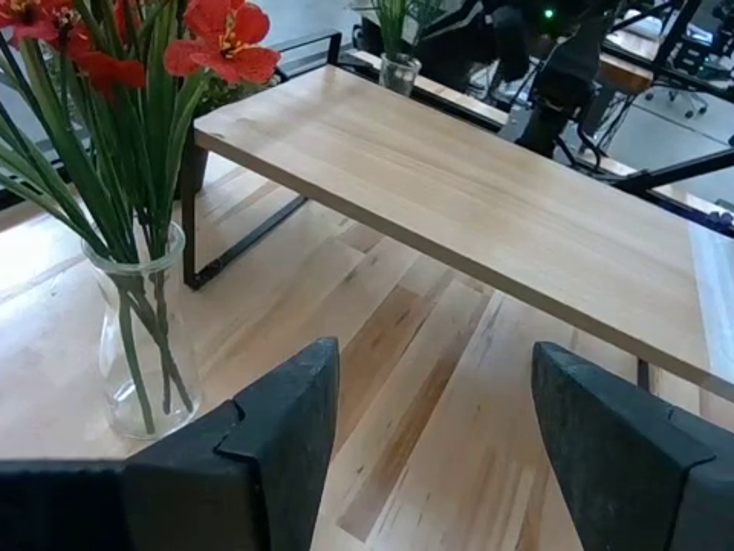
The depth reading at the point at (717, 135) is 3150mm.
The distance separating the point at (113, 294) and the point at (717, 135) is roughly 3921mm.
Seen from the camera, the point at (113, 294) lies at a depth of 259mm.
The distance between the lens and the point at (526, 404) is 407mm.
